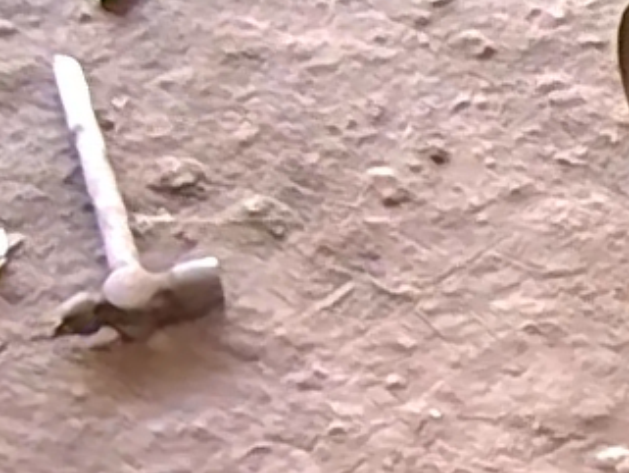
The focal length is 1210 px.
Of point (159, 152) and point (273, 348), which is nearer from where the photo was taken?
point (273, 348)

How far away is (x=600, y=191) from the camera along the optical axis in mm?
1011

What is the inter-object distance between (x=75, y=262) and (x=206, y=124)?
168 mm

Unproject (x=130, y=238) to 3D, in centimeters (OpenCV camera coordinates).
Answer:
(-14.9, 0.2, 99.7)

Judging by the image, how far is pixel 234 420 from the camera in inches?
35.79

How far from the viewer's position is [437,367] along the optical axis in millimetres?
920

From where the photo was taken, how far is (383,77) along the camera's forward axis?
3.530ft

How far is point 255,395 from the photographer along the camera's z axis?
92.0 cm

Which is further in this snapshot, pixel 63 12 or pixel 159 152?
pixel 63 12

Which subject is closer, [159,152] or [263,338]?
[263,338]

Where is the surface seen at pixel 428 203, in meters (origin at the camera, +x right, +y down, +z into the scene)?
(0.095, -0.028, 1.007)

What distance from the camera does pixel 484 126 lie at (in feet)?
3.441

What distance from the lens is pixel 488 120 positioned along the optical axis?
3.453ft

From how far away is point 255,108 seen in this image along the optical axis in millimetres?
1069

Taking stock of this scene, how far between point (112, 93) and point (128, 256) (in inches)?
7.07

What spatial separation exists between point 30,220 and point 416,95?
0.346 meters

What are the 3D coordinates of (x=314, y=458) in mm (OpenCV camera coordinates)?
(0, 163, 886)

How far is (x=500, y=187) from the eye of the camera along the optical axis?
3.314 ft

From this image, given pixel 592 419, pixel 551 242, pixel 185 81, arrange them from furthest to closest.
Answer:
pixel 185 81, pixel 551 242, pixel 592 419

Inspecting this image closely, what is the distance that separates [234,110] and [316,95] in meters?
0.074

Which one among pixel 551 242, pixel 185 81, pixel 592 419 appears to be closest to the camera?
pixel 592 419

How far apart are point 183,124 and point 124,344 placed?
0.217 m

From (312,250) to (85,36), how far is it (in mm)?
319
